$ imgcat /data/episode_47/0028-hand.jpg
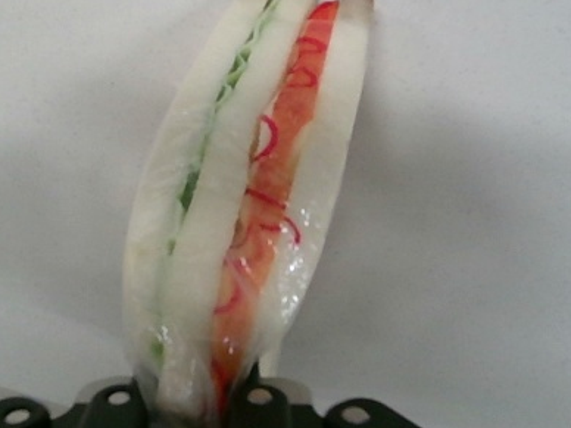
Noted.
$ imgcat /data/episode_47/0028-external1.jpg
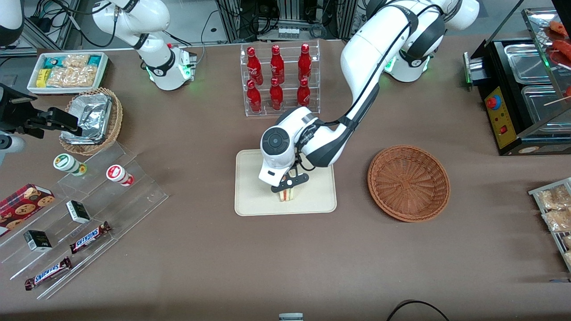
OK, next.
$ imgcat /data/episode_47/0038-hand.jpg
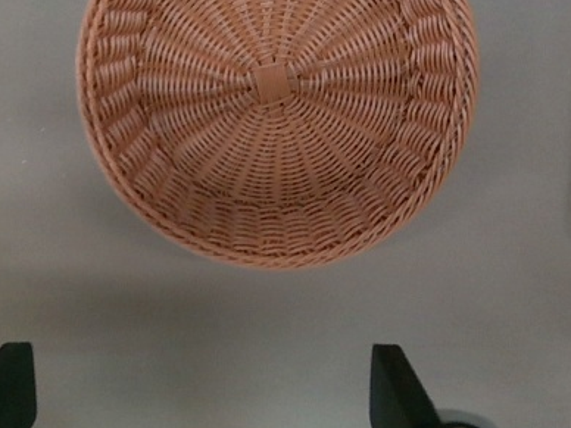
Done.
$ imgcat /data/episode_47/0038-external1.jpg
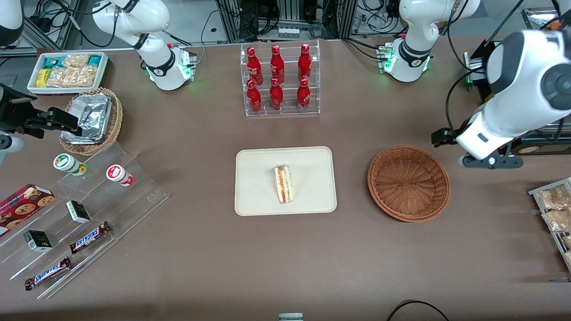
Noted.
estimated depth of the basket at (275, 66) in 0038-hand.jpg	18 inches
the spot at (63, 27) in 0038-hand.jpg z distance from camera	17 inches
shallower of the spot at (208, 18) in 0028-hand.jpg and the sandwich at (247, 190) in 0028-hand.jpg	the sandwich at (247, 190) in 0028-hand.jpg
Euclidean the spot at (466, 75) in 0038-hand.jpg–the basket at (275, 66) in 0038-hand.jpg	6 inches
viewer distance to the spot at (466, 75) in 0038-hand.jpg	16 inches
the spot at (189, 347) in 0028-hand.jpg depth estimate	5 inches
